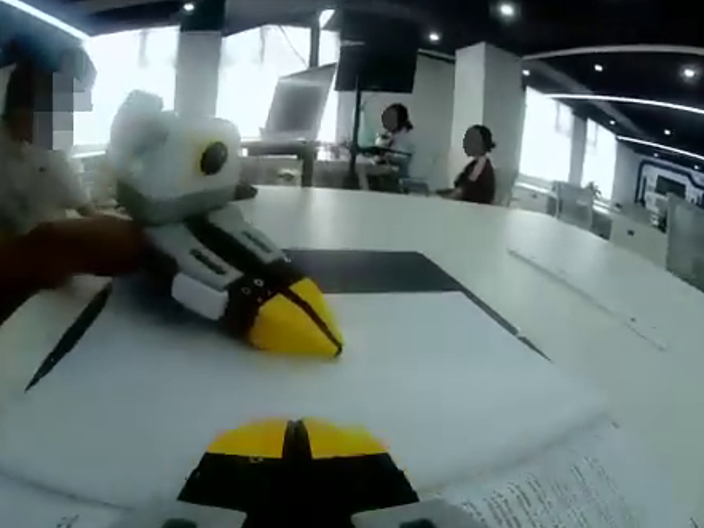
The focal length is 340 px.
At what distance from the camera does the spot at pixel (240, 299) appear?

~170 millimeters

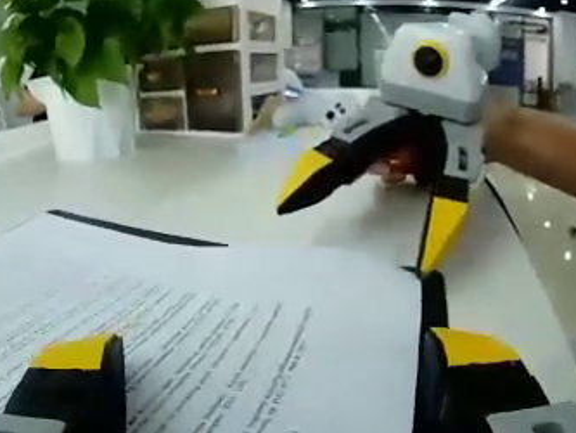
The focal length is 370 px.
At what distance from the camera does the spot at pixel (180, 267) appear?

~208 millimeters

